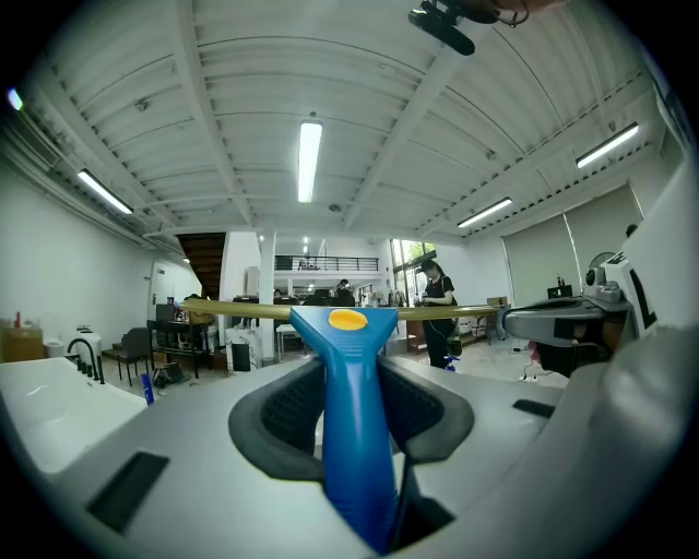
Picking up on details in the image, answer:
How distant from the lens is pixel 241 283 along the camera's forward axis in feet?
12.583

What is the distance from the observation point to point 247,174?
1988 millimetres

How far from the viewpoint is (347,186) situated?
8.260 feet

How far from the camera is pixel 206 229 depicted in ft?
9.399

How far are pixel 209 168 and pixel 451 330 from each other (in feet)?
12.932

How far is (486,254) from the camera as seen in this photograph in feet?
13.398

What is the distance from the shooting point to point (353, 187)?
2552 mm

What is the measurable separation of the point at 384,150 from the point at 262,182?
1856 millimetres

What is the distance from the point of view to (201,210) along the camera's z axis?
8.256 ft

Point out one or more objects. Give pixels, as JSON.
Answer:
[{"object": "blue handle", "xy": [353, 437]}]

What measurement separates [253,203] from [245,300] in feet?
6.153

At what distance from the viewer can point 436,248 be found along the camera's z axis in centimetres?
576.5

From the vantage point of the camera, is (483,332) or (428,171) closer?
(428,171)

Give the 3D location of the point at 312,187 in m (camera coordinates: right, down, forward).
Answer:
(-0.455, -1.162, 1.979)

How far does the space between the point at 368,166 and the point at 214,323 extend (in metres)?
4.160

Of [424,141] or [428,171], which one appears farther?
[428,171]

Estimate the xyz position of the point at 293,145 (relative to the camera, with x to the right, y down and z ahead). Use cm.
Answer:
(-67.0, -160.6, 167.0)

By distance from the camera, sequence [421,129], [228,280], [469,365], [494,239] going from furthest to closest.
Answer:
[494,239] → [228,280] → [469,365] → [421,129]
